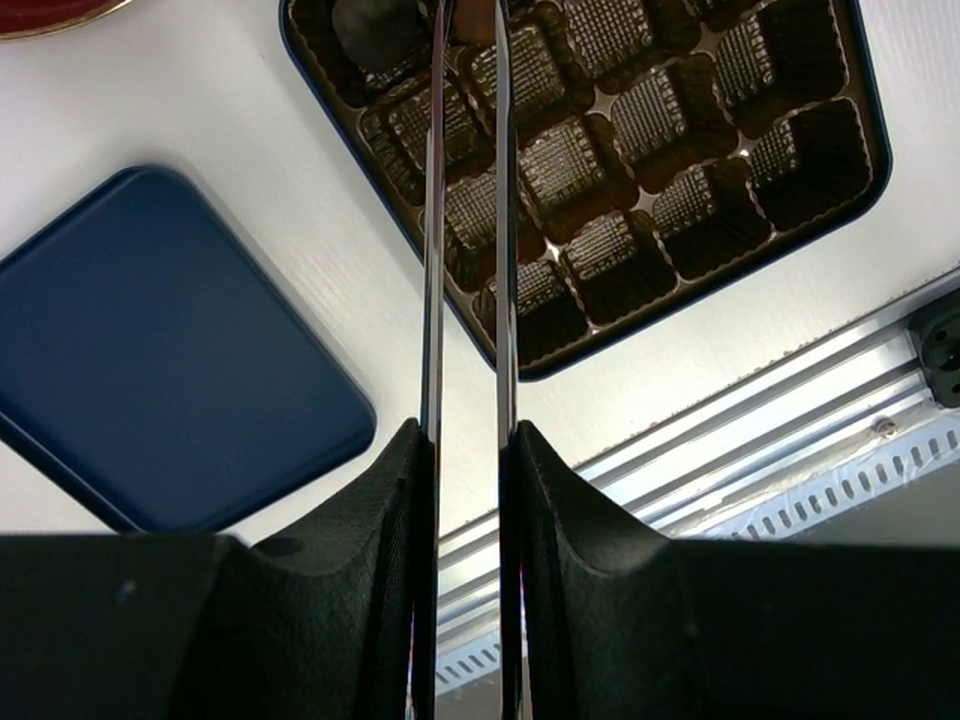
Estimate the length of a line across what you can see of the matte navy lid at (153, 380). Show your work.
True span ≈ 19.0 cm
Edge pixels: (36, 237), (257, 508)
Span in the image = √((257 − 36)² + (508 − 237)²) = 350 px
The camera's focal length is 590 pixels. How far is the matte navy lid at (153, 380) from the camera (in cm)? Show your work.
Depth = focal length × true span / span in the image = 590 × 19.0 / 350 = 32.0 cm
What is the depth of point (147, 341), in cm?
31.5
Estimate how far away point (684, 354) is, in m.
0.331
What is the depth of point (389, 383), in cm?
33.1
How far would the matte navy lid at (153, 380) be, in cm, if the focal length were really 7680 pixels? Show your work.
Depth = focal length × true span / span in the image = 7680 × 19.0 / 350 = 416.9 cm
